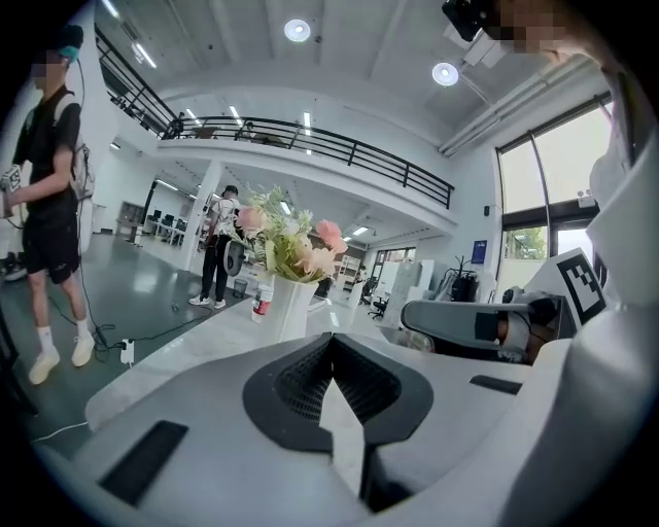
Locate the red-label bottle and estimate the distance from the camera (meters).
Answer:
(265,300), 0.51 meters
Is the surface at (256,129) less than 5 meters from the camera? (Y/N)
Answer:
Y.
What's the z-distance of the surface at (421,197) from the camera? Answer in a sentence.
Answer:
Its depth is about 2.91 meters.
